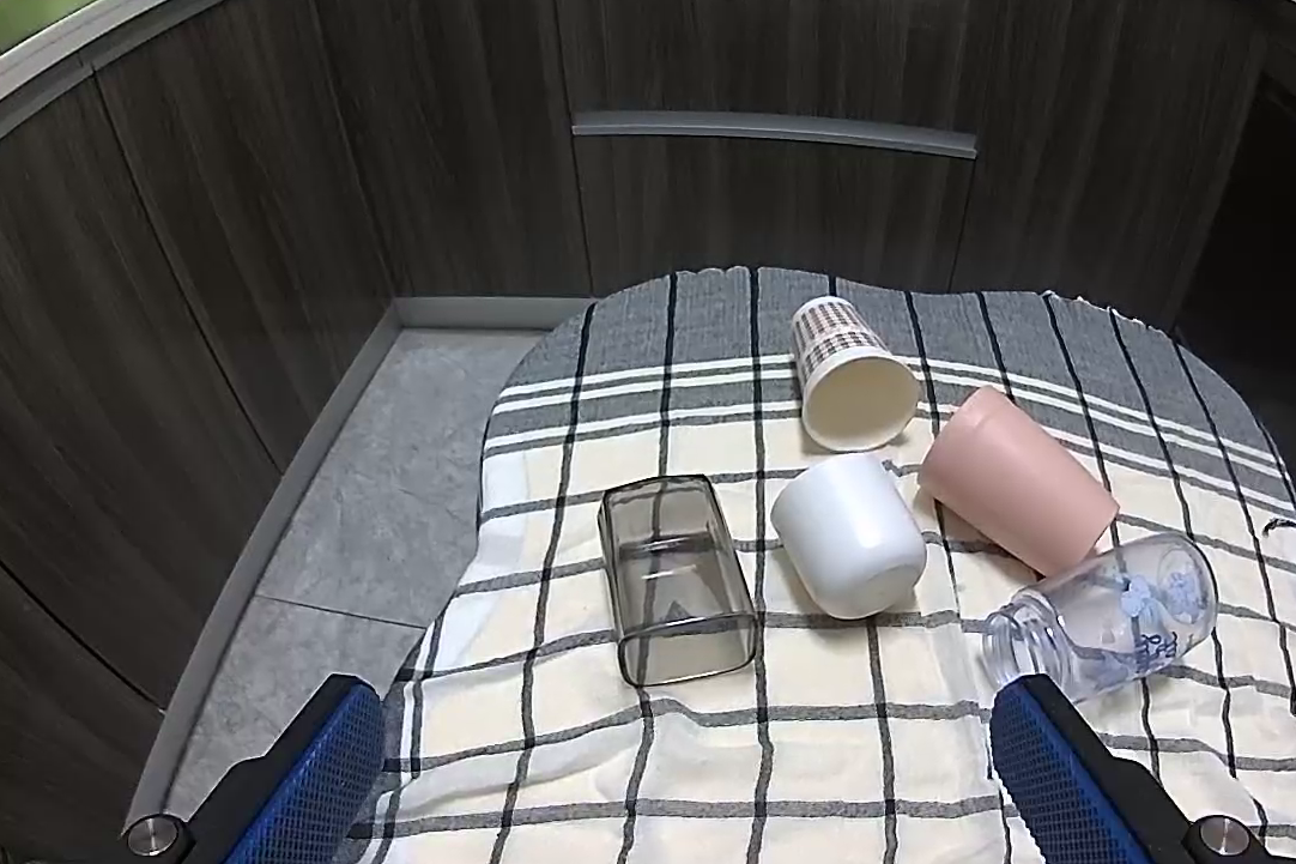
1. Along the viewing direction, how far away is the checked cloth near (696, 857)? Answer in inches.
11.7 in
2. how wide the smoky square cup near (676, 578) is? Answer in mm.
72 mm
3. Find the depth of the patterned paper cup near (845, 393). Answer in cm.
43.0 cm
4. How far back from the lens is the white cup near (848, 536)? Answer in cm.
34.6 cm
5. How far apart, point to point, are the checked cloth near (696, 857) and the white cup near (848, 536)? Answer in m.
0.166 m
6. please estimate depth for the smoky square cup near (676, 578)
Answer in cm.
39.6 cm
